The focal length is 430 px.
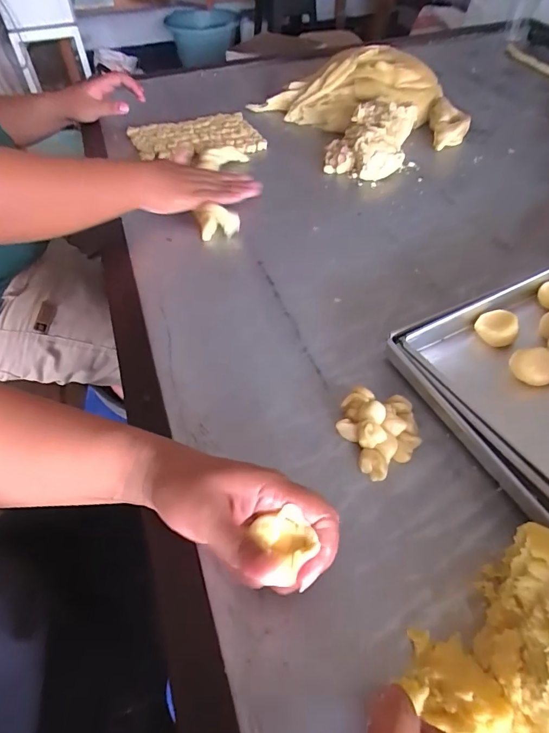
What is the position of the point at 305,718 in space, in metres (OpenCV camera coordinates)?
(0.019, 0.218, 0.266)

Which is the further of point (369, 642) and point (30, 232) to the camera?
point (30, 232)

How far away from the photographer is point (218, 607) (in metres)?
0.302

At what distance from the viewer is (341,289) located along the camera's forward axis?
0.510 m

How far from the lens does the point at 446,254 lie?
0.539 metres

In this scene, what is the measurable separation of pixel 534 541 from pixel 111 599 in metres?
0.310

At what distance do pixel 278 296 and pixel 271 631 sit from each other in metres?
0.345

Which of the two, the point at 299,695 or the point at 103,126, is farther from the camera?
the point at 103,126

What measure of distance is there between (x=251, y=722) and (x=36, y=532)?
0.207m

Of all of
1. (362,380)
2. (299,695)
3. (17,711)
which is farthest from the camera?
(362,380)

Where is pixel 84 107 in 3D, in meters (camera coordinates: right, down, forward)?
(-0.336, -0.459, 0.763)

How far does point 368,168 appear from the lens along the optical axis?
2.157 ft

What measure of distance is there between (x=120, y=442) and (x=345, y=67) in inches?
31.92

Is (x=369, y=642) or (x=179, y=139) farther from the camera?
(x=179, y=139)

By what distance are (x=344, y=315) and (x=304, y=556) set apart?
0.294 meters

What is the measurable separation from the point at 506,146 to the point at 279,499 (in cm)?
72.9

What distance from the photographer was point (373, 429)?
1.193 ft

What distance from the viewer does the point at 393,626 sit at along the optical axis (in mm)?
297

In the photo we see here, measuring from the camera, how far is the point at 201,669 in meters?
0.337

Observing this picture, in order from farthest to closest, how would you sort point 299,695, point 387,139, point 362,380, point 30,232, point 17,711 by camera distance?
point 387,139 → point 30,232 → point 362,380 → point 299,695 → point 17,711

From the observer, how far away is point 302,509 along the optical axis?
0.875ft

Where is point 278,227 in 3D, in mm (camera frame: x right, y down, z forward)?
(5, -197, 608)

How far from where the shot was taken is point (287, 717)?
0.267 metres
